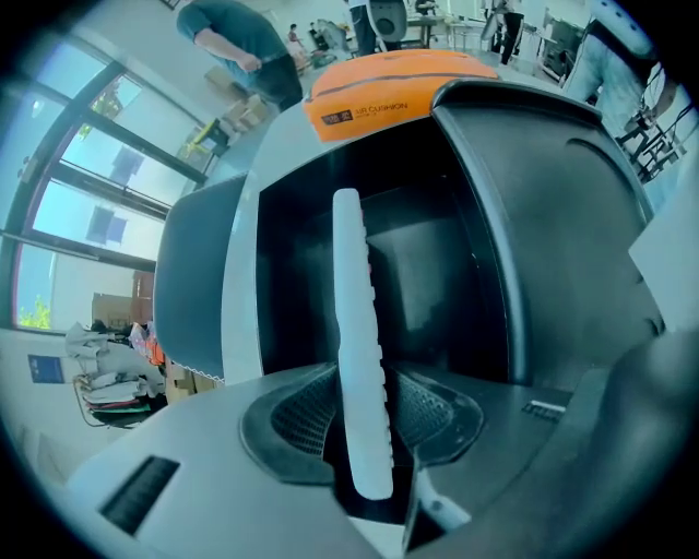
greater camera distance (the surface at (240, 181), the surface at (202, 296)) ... The surface at (240, 181)
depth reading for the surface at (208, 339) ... 8 in
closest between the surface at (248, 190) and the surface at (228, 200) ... The surface at (248, 190)
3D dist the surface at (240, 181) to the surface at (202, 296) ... 9 in
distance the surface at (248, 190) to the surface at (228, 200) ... 3 in
